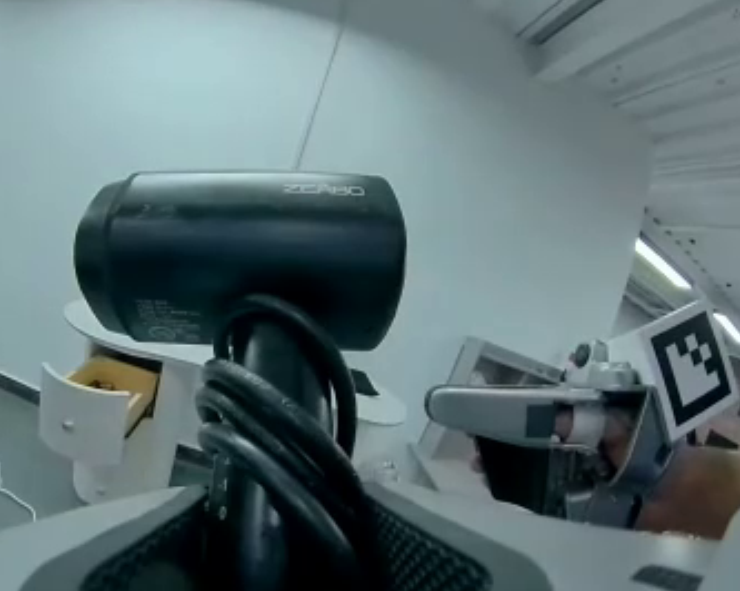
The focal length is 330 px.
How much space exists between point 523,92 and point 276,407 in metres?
2.010

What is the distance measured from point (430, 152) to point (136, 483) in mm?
1788

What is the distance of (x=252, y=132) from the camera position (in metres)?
1.282

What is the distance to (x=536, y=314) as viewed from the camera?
1736 millimetres

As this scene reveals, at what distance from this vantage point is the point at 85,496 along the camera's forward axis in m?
0.798

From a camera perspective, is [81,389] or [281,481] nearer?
[281,481]

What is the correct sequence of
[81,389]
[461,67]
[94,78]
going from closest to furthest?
1. [81,389]
2. [94,78]
3. [461,67]

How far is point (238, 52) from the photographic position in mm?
1225

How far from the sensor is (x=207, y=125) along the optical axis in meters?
1.230

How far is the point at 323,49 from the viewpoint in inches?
51.91

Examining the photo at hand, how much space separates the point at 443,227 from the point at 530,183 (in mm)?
540

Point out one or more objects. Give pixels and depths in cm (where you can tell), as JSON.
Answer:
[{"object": "drawer", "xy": [107, 392]}, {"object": "hair dryer", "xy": [241, 263], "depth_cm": 11.0}]

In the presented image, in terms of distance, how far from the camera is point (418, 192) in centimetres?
149.5

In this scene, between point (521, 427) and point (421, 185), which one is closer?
point (521, 427)

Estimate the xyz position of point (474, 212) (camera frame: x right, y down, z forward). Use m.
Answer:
(0.488, -0.384, 1.576)

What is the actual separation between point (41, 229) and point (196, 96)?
0.945m

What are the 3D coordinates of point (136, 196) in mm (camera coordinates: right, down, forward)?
(-87, -41, 107)

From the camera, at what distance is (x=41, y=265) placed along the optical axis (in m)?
1.071
